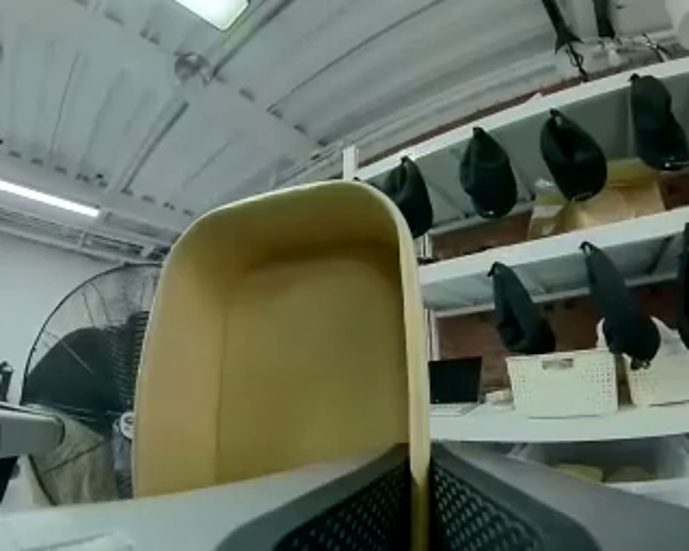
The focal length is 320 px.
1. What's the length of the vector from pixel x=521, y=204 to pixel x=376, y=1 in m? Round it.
approximately 1.3 meters
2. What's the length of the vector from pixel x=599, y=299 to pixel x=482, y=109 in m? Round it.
approximately 1.5 meters
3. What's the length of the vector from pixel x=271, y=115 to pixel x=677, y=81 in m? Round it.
approximately 2.3 meters
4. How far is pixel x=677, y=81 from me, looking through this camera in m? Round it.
approximately 0.5 meters
